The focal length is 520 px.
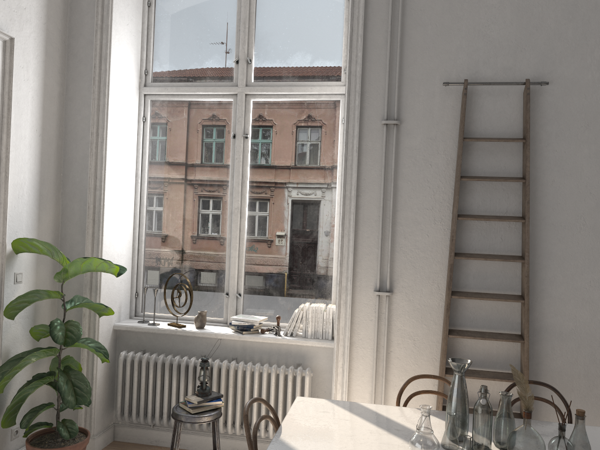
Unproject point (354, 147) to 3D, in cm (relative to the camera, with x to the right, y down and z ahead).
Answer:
(38, -56, 357)

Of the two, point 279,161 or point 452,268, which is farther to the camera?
point 279,161

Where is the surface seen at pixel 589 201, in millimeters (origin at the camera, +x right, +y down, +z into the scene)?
(1860, -177, 3336)

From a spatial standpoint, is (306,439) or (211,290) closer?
(306,439)

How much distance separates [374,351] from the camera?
11.6 feet

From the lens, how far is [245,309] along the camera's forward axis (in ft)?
14.0

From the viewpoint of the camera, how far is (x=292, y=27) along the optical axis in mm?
4195

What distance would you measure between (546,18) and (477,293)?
1.85 m

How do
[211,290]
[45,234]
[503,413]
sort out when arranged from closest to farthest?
[503,413], [45,234], [211,290]

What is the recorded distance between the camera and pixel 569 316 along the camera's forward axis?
335 centimetres

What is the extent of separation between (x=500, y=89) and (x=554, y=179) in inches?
26.9

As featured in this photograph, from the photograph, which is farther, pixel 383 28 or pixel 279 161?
pixel 279 161

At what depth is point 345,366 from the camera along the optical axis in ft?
11.7

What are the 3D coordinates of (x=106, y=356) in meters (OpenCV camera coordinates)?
(-1.30, 0.85, 3.49)

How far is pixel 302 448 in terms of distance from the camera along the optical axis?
7.69 ft

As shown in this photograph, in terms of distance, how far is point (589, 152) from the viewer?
11.0 feet

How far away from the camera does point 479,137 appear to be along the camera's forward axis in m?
3.45

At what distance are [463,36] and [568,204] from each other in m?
1.30

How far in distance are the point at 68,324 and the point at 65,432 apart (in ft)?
2.24

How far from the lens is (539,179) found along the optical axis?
11.1 feet

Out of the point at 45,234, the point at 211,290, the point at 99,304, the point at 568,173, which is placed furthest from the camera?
the point at 211,290

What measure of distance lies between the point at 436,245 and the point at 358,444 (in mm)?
1548

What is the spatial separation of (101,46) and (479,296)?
3.27 m
